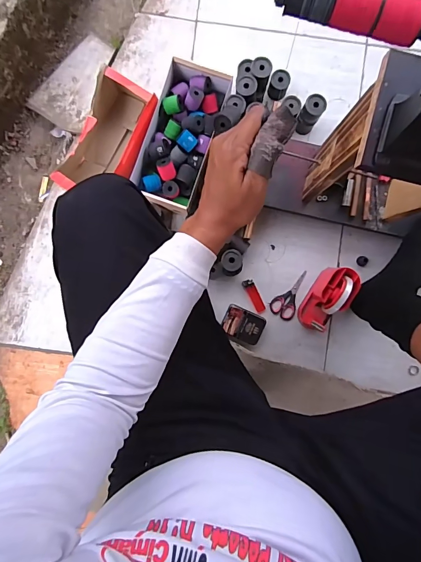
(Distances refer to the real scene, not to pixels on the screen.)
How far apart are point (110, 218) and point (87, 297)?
106mm

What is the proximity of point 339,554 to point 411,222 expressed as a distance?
2.098 ft

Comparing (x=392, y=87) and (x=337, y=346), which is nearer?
(x=392, y=87)

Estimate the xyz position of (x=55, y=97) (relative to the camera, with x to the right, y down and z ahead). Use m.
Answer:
(-0.365, -0.430, 0.839)

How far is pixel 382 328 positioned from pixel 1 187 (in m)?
0.920

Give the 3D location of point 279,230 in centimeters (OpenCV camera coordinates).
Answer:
(16.2, -11.9, 83.8)

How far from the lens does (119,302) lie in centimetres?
41.8

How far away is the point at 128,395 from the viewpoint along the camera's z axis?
0.389 metres

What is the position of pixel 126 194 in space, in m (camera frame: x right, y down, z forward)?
(-0.104, -0.107, 0.443)

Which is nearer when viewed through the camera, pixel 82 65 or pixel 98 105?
pixel 98 105

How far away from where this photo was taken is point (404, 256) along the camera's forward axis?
0.750m

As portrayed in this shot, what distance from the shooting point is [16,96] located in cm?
81.7

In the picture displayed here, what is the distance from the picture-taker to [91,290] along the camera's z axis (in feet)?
1.506

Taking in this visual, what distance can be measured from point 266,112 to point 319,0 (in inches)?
3.96

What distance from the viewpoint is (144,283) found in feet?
1.352

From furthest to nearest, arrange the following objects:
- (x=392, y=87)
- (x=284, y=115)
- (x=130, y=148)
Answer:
1. (x=130, y=148)
2. (x=392, y=87)
3. (x=284, y=115)

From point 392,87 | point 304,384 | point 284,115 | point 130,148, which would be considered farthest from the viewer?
point 304,384

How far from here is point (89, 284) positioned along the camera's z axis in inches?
18.04

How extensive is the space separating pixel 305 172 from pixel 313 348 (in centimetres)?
39.8

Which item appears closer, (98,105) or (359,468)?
(359,468)

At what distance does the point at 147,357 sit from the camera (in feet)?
1.321

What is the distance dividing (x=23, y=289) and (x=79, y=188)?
1.613 feet

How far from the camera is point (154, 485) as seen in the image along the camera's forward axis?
15.87 inches
